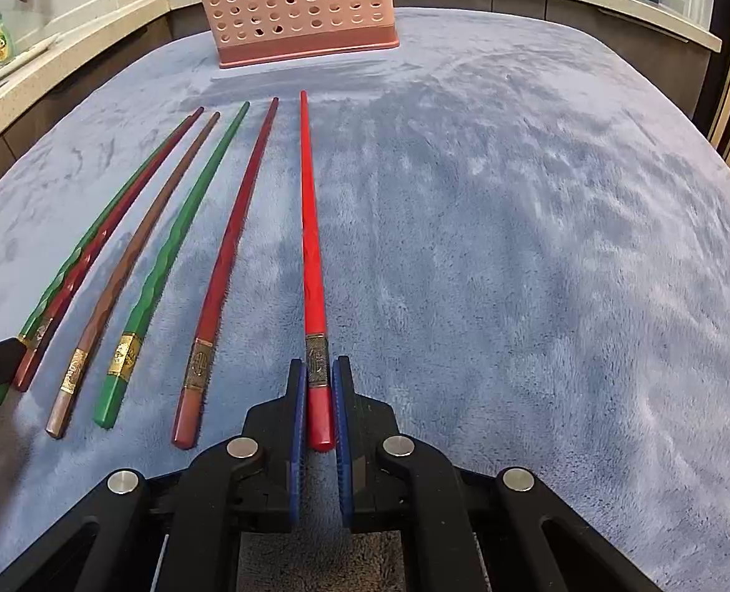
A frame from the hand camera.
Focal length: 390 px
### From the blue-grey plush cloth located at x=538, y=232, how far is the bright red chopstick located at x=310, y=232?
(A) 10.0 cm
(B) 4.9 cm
A

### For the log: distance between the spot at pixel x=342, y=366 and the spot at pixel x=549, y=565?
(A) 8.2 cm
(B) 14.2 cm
A

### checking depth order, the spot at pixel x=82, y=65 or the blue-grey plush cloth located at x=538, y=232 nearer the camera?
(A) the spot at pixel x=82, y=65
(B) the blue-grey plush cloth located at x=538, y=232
B

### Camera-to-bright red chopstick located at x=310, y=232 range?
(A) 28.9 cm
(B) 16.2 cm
B

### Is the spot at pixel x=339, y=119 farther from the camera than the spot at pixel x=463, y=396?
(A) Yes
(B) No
A

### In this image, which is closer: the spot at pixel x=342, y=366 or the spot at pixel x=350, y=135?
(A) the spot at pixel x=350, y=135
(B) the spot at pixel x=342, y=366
B

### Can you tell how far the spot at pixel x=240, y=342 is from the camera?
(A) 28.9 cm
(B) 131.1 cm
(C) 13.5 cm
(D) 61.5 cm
C

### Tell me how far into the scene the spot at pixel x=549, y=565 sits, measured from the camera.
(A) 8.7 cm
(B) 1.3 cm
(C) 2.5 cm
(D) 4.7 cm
D

